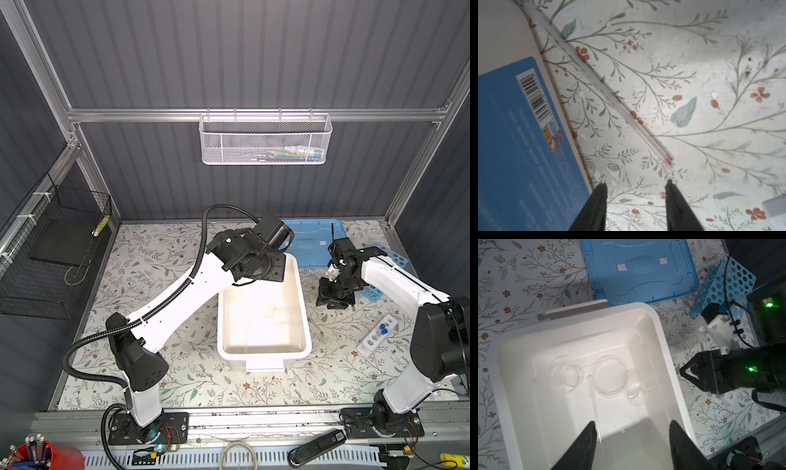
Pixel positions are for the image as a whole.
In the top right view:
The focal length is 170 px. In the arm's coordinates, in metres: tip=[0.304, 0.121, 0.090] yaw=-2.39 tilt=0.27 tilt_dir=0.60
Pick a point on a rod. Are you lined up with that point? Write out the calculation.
Rod: at (601, 85)
Where the gripper would land: (656, 115)
Error right in the picture ≈ -0.055 m
Error up in the picture ≈ 0.024 m
Picture right, in the arm's axes = (cos(yaw), sin(yaw)) = (cos(-2.39), sin(-2.39)) = (-0.731, -0.683)
Picture up, in the arm's axes = (-sin(yaw), cos(yaw)) = (0.683, -0.731)
Move = error right × picture right + error up × picture up = -0.055 × (-0.731, -0.683) + 0.024 × (0.683, -0.731) = (0.057, 0.020) m
Target = tip + move = (0.304, 0.121) + (0.057, 0.020) = (0.361, 0.141) m
Length of the move = √(0.057² + 0.020²) = 0.060 m
Lined up (within 0.02 m)? 0.060 ≥ 0.02, so no
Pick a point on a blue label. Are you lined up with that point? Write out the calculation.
Blue label: at (479, 145)
Where the gripper would land: (656, 115)
Error right in the picture ≈ -0.096 m
Error up in the picture ≈ 0.016 m, after correcting for the viewing angle (in raw pixels, the point is below the landing spot)
Picture right, in the arm's axes = (cos(yaw), sin(yaw)) = (cos(-2.39), sin(-2.39)) = (-0.731, -0.683)
Picture up, in the arm's axes = (-sin(yaw), cos(yaw)) = (0.683, -0.731)
Move = error right × picture right + error up × picture up = -0.096 × (-0.731, -0.683) + 0.016 × (0.683, -0.731) = (0.081, 0.054) m
Target = tip + move = (0.304, 0.121) + (0.081, 0.054) = (0.385, 0.175) m
Length of the move = √(0.081² + 0.054²) = 0.097 m
Lined up (within 0.02 m)? 0.097 ≥ 0.02, so no
